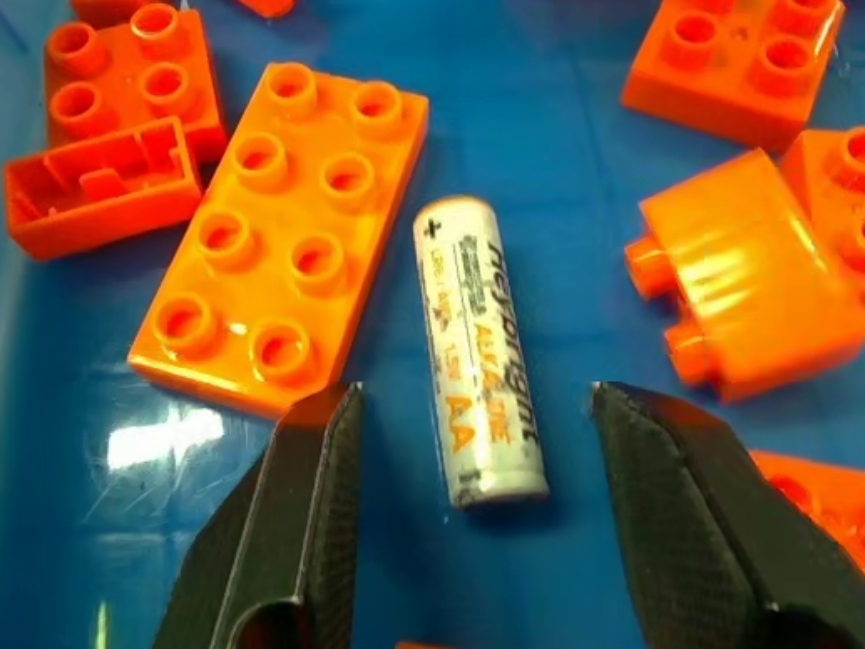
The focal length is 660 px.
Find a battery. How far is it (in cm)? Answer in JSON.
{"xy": [489, 437], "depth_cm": 9.8}
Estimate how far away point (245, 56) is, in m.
0.146
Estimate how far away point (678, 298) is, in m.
0.115
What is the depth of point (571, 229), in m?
0.124
